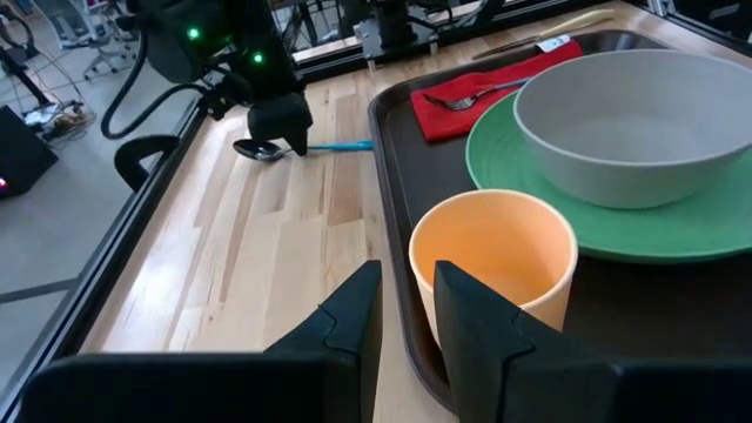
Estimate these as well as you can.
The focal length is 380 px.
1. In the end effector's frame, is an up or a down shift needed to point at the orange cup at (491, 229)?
Down.
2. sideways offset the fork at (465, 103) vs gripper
Right: 9.7 centimeters.
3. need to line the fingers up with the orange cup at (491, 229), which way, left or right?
Right.
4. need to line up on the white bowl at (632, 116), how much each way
Right: 23.2 centimeters / up: 2.1 centimeters.
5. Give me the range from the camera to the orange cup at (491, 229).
Approx. 24.6 centimeters.
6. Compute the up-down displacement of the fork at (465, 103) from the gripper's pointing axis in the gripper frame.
Up: 2.4 centimeters.
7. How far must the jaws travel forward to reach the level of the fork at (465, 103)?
Approx. 39.9 centimeters.
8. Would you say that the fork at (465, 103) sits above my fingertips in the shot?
Yes.
